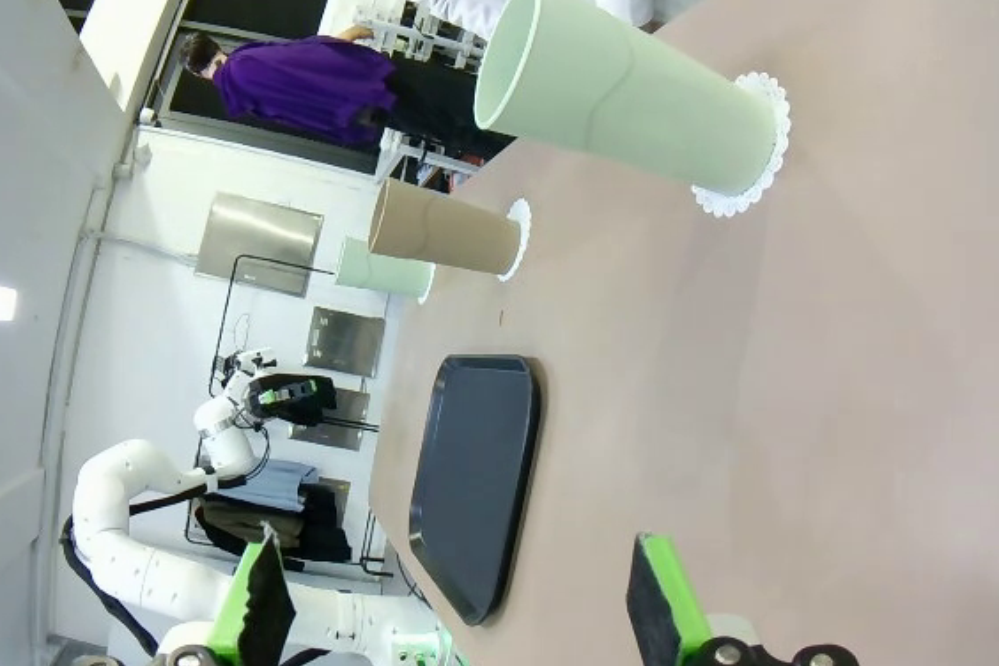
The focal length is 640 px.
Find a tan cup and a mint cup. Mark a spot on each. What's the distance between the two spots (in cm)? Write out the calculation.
Tan cup: pixel (418, 224), depth ≈ 65.1 cm
Mint cup: pixel (573, 78), depth ≈ 27.8 cm
Difference across the image ≈ 9.0 cm
Depth difference = 65.1 − 27.8 = 37.3 cm
Distance = √(difference across the image² + depth difference²) = √(9.0² + 37.3²) = 38.4 cm
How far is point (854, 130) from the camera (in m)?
0.257
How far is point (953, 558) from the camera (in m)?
0.178
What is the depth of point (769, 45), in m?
0.325
